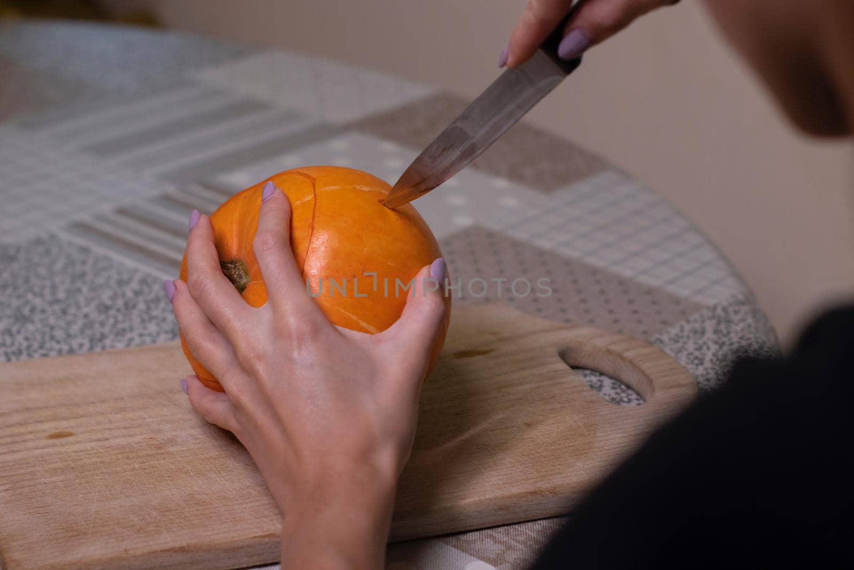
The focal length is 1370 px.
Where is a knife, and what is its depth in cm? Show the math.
Pixel: (485, 120)
Edges: (386, 206), (579, 2)
Apparent size = sqrt((579 - 386)^2 + (206 - 2)^2) = 281 px
True size: about 16.1 cm
Distance = focal length * true size / apparent size = 1370 * 16.1 / 281 = 78.5 cm
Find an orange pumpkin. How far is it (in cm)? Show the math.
Pixel: (331, 249)
Edges: (186, 254), (439, 256)
Apparent size = sqrt((439 - 186)^2 + (256 - 254)^2) = 253 px
True size: about 14.8 cm
Distance = focal length * true size / apparent size = 1370 * 14.8 / 253 = 80.1 cm
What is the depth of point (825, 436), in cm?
50.9
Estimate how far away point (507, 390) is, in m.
0.89
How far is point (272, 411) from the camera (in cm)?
74.2
